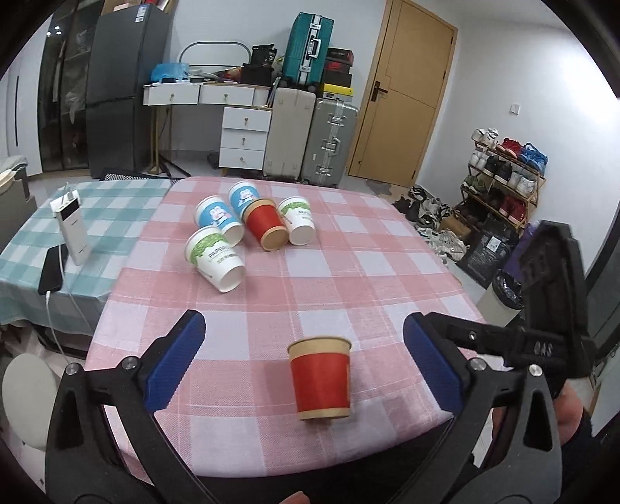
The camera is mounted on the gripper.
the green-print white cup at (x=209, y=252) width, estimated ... 5.9 cm
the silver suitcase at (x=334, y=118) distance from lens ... 162.3 cm
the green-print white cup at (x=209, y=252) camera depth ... 31.9 cm
